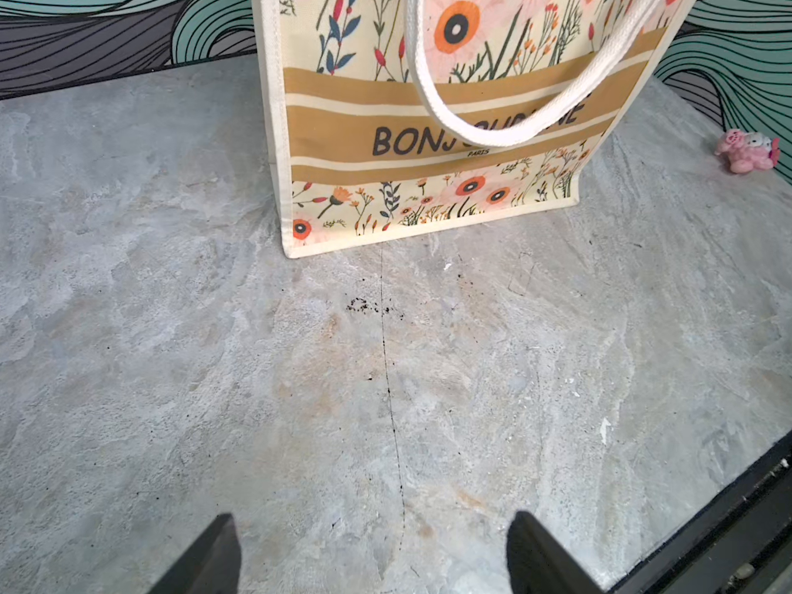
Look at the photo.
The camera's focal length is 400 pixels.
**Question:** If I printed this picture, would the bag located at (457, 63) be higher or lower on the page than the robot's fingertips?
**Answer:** higher

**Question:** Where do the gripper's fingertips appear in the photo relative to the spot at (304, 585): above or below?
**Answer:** above

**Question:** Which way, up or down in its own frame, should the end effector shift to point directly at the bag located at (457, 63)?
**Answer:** up

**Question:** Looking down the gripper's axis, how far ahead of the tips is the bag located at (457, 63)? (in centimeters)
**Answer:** approximately 24.1cm

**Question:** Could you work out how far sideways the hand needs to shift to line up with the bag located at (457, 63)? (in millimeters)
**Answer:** right: 56mm

